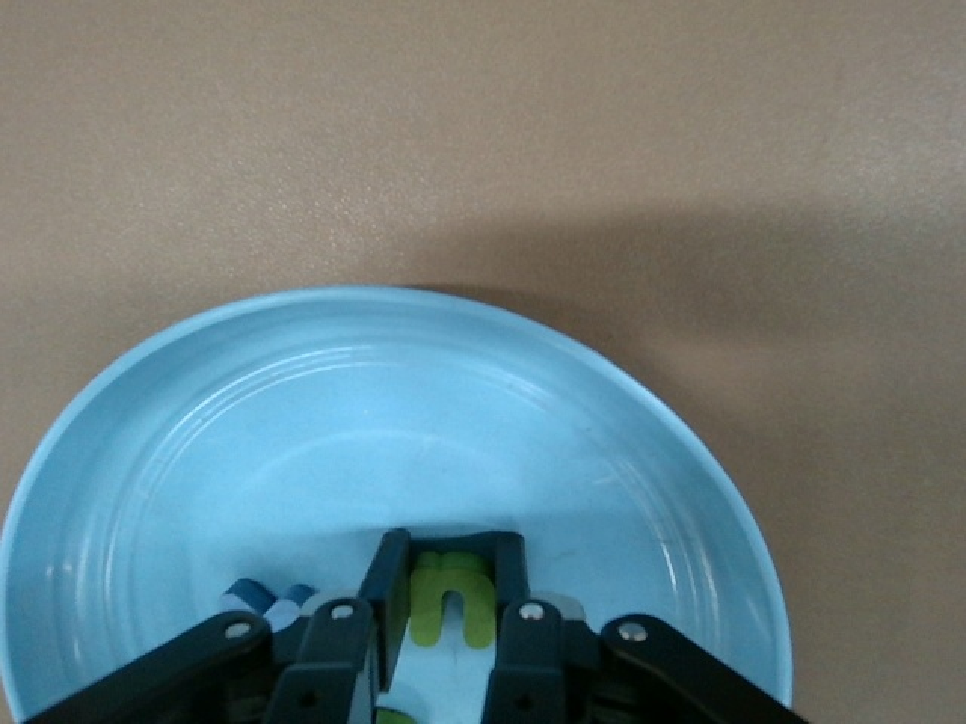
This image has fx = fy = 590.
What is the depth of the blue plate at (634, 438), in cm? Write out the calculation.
Real size ≈ 17.2 cm
Edge pixels: (11, 506), (737, 491)
Size in the image = sqrt((737 - 11)^2 + (506 - 491)^2) = 726 px
Distance = focal length * real size / size in the image = 590 * 17.2 / 726 = 14.0 cm
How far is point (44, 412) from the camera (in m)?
0.166
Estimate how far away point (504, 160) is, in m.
0.142
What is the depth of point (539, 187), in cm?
14.3
